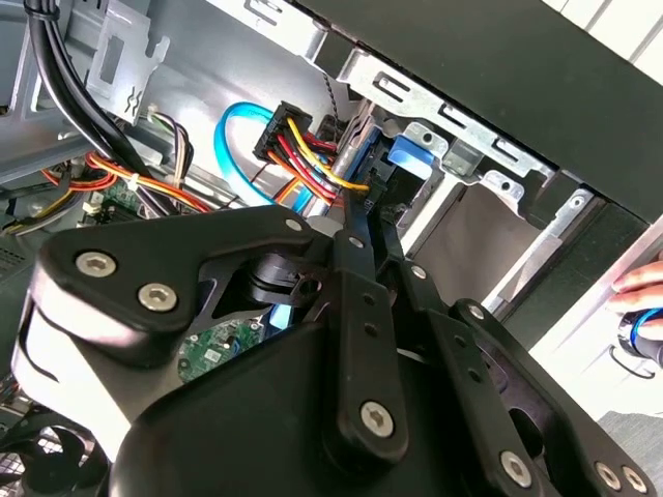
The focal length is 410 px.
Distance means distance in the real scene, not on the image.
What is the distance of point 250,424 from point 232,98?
282 mm

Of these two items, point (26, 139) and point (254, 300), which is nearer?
point (254, 300)

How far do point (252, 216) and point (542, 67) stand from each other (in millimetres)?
100

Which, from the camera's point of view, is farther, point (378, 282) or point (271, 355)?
point (378, 282)

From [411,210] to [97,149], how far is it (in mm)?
167

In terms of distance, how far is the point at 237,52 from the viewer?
0.945ft

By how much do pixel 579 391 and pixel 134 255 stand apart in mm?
451

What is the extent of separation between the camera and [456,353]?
0.088 meters

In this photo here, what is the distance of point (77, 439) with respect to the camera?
0.348m

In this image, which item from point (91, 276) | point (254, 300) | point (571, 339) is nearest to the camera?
point (91, 276)

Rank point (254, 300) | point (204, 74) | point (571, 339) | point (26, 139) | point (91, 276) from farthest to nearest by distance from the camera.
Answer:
point (571, 339) > point (204, 74) > point (26, 139) > point (254, 300) > point (91, 276)

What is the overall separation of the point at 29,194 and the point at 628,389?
0.566 meters

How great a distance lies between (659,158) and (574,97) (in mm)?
37

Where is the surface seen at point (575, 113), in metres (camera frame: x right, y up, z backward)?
(0.078, 0.043, -0.130)

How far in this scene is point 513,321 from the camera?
0.532 feet

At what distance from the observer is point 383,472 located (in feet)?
0.203

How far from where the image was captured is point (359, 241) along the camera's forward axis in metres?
0.125

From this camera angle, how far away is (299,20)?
0.127 meters

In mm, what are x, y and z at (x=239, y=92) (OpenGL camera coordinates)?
(-66, 113, -299)

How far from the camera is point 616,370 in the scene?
1.259ft

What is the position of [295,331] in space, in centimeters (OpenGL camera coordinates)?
(-0.7, -1.8, -8.4)

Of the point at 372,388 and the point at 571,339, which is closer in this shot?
the point at 372,388

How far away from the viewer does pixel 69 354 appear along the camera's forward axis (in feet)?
0.221
